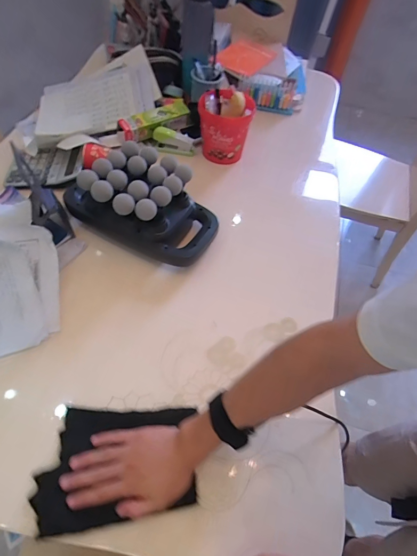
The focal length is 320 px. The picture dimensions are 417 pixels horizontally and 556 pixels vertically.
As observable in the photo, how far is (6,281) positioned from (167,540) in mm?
459

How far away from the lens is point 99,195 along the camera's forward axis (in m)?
0.549

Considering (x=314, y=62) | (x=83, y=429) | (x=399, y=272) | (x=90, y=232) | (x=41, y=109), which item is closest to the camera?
(x=83, y=429)

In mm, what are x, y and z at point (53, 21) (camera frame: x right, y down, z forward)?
(-619, -1024, 1273)

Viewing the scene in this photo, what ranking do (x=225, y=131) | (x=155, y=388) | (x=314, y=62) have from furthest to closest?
(x=314, y=62) > (x=225, y=131) > (x=155, y=388)

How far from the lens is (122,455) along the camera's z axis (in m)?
0.417

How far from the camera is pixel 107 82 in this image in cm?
90.5

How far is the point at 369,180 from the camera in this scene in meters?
1.546

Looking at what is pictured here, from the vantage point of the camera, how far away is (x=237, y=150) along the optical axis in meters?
0.787

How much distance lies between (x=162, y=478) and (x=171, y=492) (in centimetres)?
1.9

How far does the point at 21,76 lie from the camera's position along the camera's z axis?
4.624 feet

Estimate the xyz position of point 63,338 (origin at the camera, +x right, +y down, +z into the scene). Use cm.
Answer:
(-24.1, 10.0, 52.8)

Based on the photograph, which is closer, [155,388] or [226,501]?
[226,501]

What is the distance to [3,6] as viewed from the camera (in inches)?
48.27

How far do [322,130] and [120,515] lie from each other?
1.274m

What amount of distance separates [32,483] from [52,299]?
27.1 cm

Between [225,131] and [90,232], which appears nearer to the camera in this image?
[90,232]

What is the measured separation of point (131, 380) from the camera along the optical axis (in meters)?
0.502

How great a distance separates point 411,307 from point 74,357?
475 millimetres

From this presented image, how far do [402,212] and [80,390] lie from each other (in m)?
1.797

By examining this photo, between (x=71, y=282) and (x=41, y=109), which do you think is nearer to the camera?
(x=71, y=282)

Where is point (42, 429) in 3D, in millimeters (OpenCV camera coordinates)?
(-233, 213, 449)

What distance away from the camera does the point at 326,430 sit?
475 millimetres
